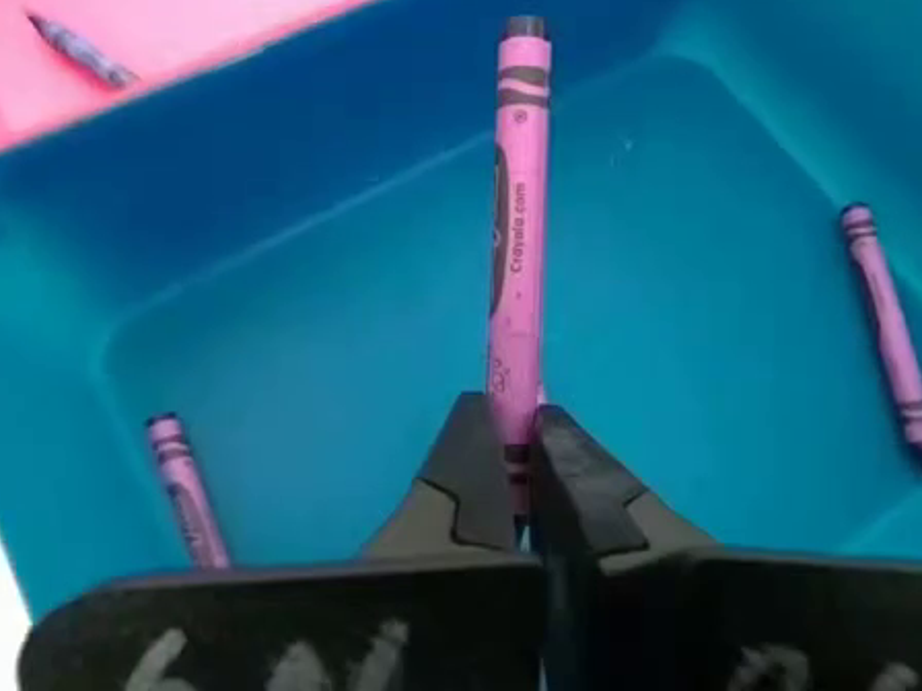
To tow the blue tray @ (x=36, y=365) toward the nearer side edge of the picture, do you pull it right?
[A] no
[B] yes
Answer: A
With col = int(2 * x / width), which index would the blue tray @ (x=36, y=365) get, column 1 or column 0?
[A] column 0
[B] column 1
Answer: A
